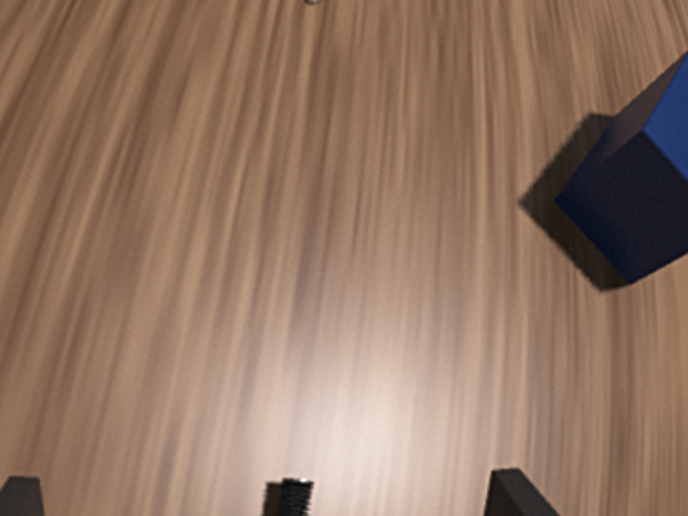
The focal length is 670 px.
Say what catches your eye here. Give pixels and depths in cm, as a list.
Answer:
- block [665,170]: 18.2 cm

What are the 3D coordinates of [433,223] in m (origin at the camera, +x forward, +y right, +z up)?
(0.199, 0.027, 0.010)

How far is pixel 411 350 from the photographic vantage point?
181 millimetres

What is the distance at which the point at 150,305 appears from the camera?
161mm

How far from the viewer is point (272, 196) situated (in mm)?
184

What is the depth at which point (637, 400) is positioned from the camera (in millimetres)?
202

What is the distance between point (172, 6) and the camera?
198 millimetres

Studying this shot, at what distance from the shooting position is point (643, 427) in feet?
0.65

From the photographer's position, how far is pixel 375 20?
0.22 meters

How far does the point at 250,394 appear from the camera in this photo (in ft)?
0.53
